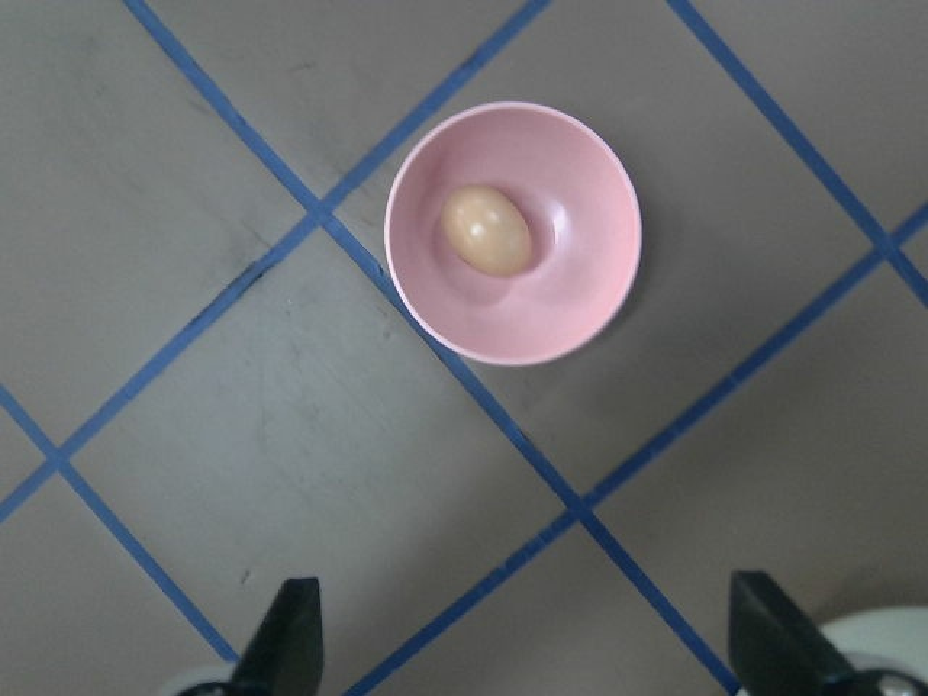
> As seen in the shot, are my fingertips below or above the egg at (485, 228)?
Below.
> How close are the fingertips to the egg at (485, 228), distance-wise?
9.7 in.
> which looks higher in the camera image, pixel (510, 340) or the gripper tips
Pixel (510, 340).
